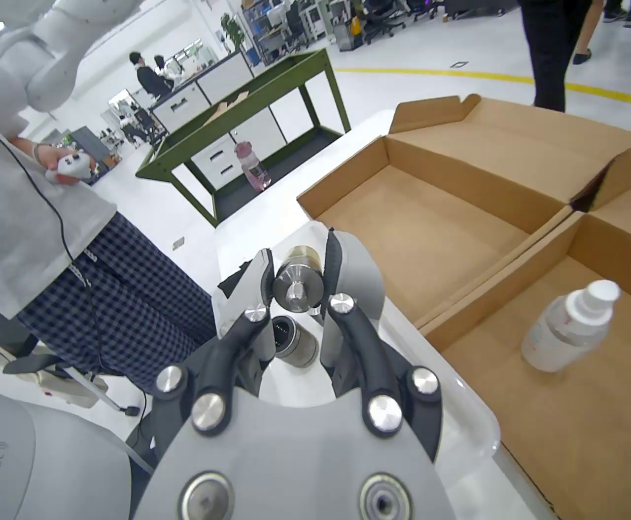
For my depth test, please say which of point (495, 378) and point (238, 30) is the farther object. point (238, 30)
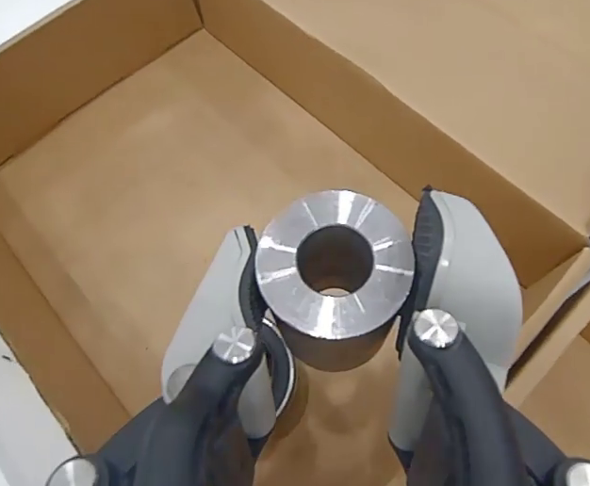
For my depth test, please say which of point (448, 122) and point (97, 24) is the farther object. point (97, 24)
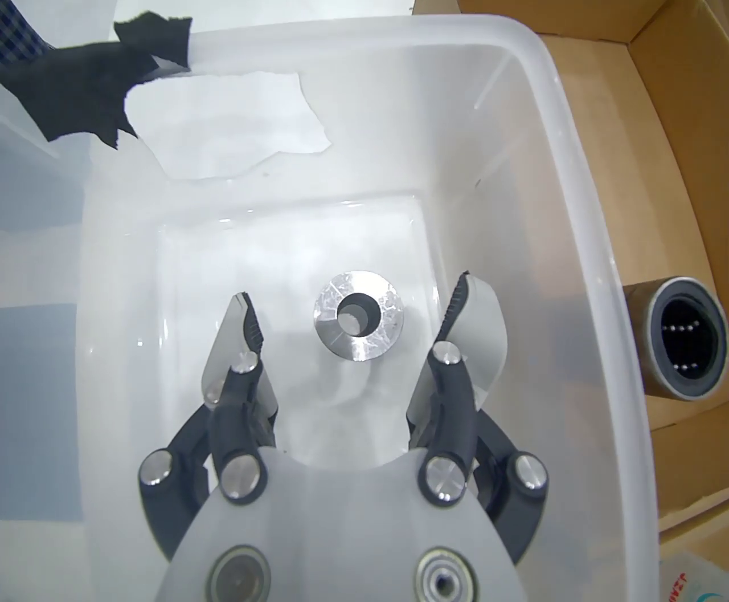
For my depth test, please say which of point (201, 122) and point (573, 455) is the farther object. point (201, 122)
